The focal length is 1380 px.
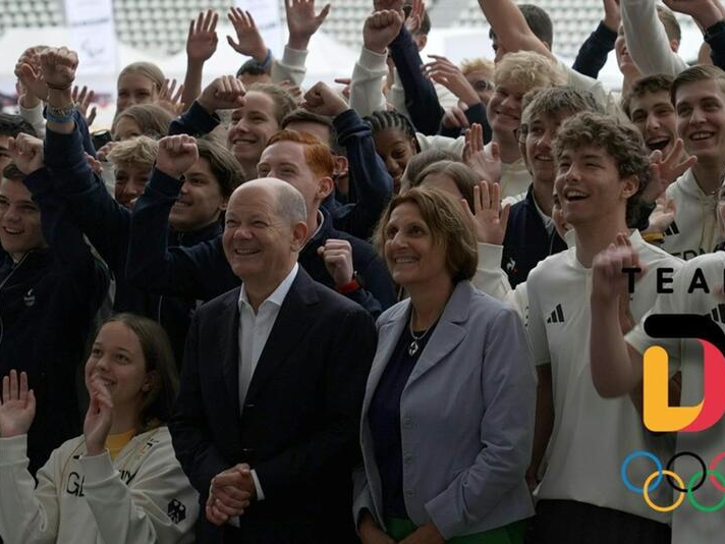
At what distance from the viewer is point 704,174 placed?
4209 millimetres

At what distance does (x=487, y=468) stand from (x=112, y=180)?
234 cm

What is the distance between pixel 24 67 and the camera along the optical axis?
4970 mm

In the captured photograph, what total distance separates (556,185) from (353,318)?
0.64 metres

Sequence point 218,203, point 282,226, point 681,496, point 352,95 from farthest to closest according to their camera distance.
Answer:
point 352,95, point 218,203, point 282,226, point 681,496

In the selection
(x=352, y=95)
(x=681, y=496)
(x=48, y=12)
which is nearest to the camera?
(x=681, y=496)

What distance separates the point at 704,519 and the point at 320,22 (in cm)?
362

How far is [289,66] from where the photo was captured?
20.0ft

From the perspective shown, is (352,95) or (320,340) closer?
(320,340)

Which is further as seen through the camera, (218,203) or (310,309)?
(218,203)

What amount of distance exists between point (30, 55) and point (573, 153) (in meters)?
2.39

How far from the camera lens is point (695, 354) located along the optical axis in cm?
322

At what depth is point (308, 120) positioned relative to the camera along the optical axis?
500 cm

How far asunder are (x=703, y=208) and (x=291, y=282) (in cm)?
127

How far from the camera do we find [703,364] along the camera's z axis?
3195 millimetres

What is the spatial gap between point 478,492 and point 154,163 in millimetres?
1859

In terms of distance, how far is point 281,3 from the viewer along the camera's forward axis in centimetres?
1898

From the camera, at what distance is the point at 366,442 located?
350 cm

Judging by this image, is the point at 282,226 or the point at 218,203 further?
the point at 218,203

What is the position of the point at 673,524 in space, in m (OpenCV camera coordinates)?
(0.71, 0.58, 3.18)

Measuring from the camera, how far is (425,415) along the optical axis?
11.1 feet

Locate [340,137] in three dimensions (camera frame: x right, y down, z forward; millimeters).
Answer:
(-74, -458, 4687)

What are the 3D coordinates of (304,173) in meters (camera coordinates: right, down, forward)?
(-0.18, -0.31, 4.35)
